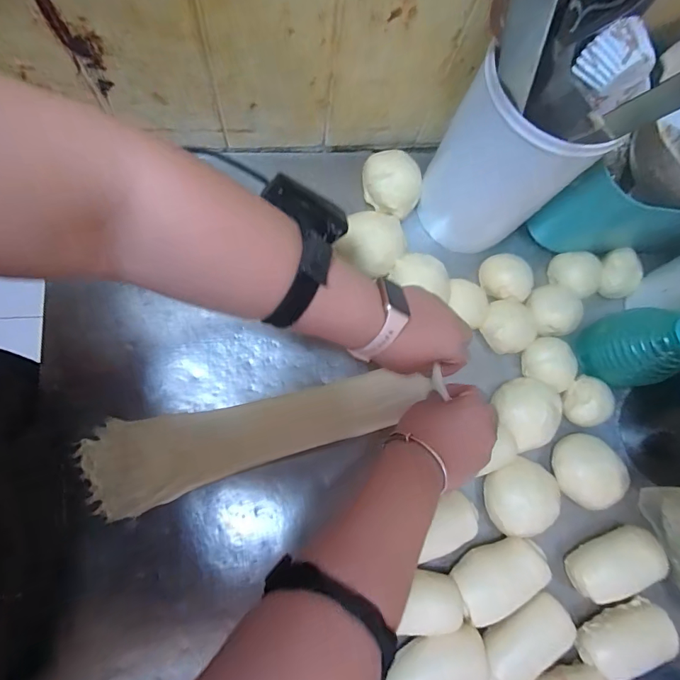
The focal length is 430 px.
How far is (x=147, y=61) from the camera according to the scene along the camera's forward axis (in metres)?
0.386

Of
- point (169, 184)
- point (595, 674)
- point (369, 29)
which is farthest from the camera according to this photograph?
point (595, 674)

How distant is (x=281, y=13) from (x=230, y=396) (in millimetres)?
358

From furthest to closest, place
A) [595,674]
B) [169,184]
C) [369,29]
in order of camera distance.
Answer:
1. [595,674]
2. [369,29]
3. [169,184]

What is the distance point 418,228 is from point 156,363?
34.3cm

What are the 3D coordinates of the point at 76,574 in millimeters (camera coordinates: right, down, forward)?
(-251, 224, 407)

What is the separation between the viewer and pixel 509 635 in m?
0.423

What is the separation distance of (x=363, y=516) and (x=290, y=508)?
16.7 cm

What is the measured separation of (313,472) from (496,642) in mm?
244

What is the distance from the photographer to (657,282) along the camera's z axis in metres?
0.488

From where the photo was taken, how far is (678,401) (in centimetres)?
43.8

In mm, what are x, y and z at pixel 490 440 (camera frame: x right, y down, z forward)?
(127, 85, 361)

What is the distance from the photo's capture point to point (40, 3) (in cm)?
32.8

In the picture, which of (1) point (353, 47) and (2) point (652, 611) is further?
(2) point (652, 611)

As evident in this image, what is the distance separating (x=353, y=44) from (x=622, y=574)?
57.6 cm

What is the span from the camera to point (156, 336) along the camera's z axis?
18.41 inches

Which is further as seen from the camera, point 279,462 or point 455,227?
point 455,227

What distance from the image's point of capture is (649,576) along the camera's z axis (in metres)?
0.430

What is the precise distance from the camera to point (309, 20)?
0.364 meters

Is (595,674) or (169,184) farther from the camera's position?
(595,674)

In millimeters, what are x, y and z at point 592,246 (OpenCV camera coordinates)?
(301, -111, 509)

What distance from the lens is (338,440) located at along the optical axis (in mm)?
446

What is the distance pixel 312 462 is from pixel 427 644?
0.661ft
